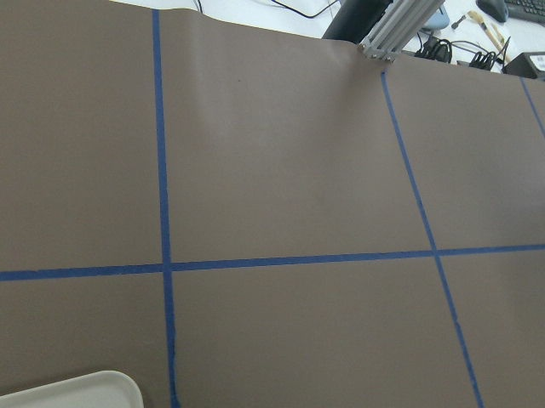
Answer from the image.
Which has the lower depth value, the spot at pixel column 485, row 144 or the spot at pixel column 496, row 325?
The spot at pixel column 496, row 325.
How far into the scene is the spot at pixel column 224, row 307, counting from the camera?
46.7 cm.
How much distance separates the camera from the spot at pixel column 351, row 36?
76.3 cm.
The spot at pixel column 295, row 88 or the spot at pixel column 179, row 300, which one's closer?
The spot at pixel column 179, row 300.
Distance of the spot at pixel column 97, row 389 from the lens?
39.6 cm.
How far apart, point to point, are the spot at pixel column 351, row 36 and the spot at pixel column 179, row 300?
59.3 cm.
